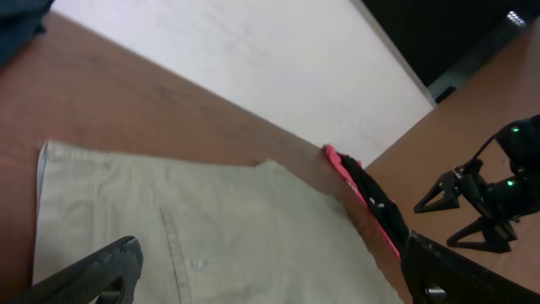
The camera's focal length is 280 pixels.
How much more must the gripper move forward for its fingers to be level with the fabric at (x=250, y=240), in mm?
215 millimeters
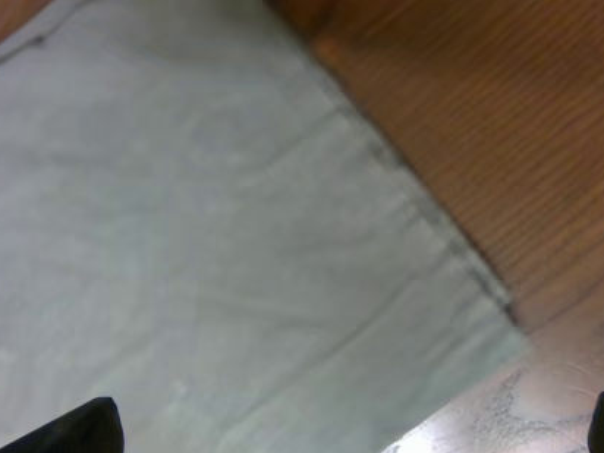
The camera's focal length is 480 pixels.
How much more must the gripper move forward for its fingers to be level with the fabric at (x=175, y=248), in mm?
155 millimeters
